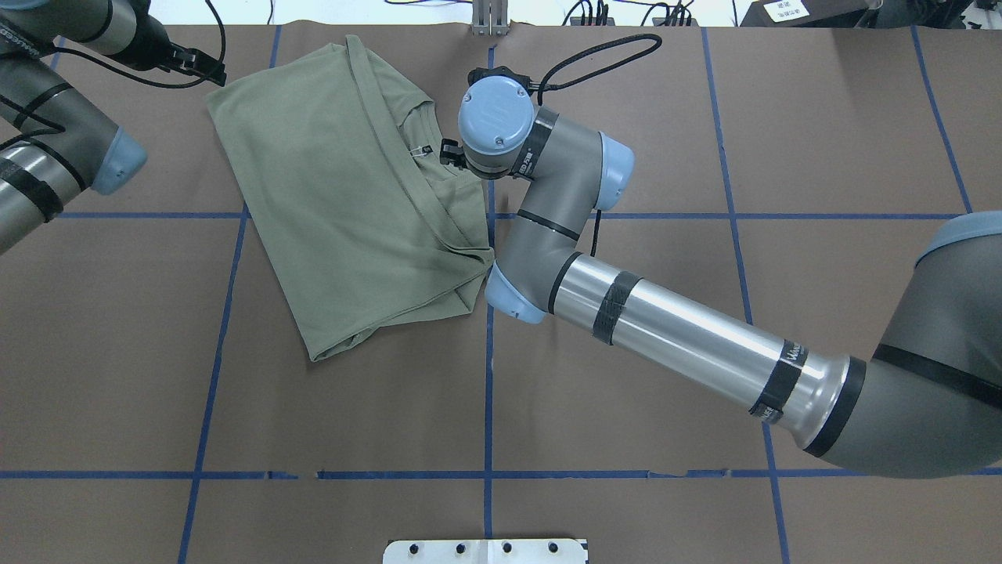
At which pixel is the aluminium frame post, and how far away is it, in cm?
(489, 17), 99.1 cm
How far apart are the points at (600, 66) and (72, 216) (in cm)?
94.2
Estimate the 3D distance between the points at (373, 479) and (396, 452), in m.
0.046
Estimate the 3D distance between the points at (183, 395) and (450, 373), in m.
0.385
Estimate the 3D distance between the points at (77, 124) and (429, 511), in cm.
62.5
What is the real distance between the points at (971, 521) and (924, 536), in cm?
7.2
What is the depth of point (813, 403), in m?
0.472
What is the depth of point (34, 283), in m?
0.842
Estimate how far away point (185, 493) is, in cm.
74.1
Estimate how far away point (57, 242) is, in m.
0.867
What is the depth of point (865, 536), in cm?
73.6
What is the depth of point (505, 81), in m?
0.551
